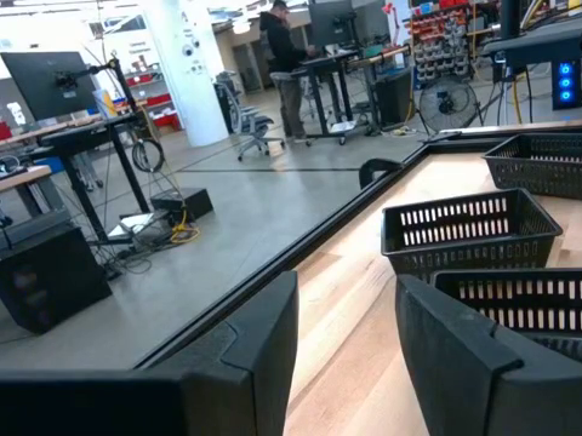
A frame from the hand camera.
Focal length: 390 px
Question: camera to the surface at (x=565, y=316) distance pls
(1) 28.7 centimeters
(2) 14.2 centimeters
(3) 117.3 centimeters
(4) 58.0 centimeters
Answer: (1)

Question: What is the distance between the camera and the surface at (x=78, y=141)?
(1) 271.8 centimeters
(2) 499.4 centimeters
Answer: (1)

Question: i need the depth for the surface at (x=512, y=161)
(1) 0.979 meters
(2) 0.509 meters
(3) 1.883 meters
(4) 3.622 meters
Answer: (2)

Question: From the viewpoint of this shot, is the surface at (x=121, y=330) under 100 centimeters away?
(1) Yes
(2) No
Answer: (2)

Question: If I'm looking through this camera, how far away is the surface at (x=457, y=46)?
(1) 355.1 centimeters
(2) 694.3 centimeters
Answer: (1)

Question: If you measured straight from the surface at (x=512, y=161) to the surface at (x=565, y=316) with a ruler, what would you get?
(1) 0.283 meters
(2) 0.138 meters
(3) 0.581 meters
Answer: (1)

